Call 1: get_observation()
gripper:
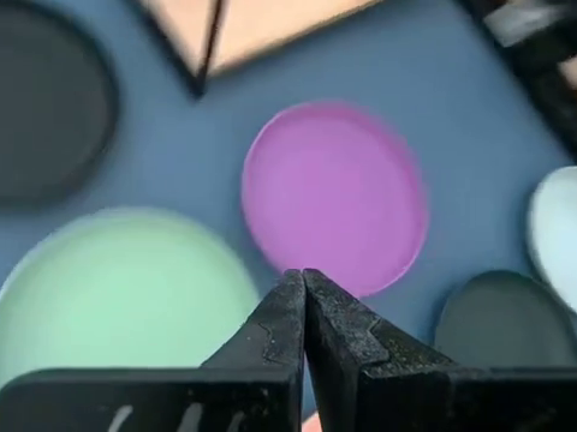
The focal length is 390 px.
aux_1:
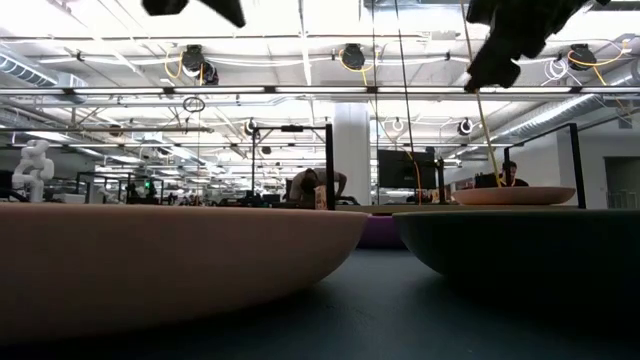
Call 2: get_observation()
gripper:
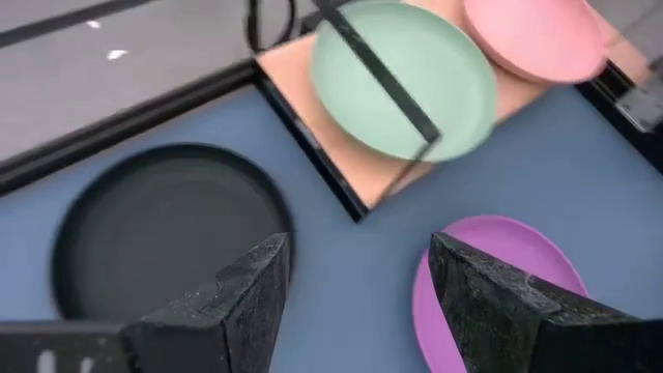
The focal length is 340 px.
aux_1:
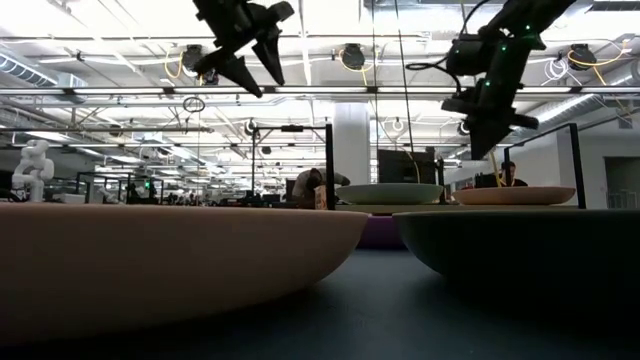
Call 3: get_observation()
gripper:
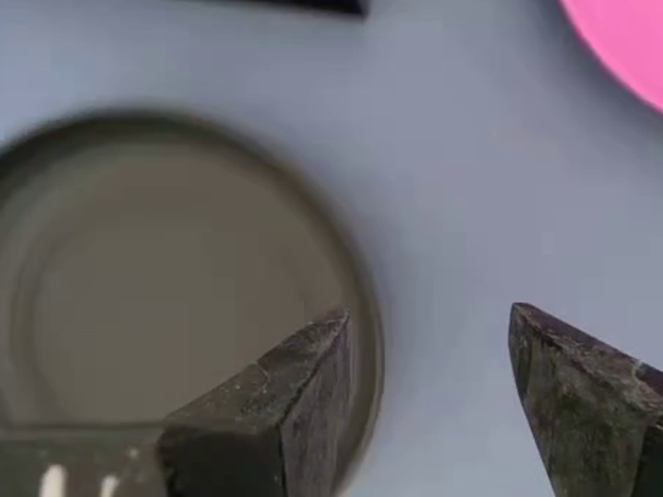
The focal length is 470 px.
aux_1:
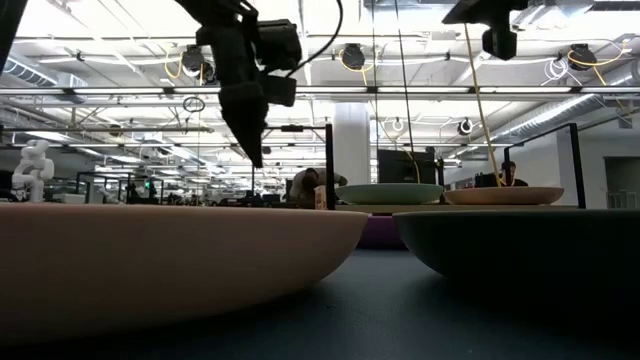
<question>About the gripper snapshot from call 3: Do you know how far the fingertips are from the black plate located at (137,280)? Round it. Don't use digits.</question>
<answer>fifteen centimetres</answer>
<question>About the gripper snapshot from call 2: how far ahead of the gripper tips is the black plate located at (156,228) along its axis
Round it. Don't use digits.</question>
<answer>seventeen centimetres</answer>
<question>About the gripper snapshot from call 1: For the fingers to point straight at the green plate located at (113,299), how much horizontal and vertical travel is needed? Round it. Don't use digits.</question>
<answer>left: thirteen centimetres / down: eleven centimetres</answer>
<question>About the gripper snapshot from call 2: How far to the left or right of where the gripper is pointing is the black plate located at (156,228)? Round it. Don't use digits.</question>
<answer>left: seventeen centimetres</answer>
